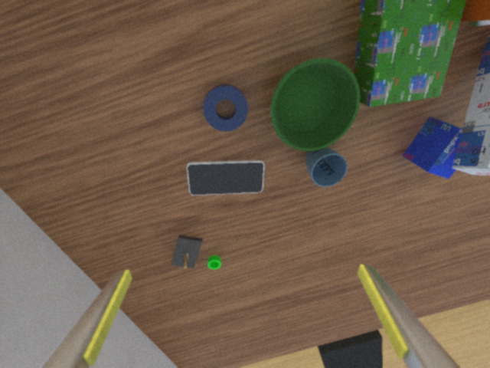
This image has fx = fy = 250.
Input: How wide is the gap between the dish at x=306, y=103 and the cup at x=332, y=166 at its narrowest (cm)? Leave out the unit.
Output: 1.0
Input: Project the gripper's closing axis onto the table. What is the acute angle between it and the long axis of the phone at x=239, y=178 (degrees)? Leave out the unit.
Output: 2
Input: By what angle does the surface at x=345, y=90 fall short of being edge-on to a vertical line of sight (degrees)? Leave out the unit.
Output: 17
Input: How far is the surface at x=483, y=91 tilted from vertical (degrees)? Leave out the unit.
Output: 0
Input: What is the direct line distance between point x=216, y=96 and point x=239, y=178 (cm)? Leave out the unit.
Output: 15.4
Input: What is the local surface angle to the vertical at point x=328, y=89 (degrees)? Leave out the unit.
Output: 90
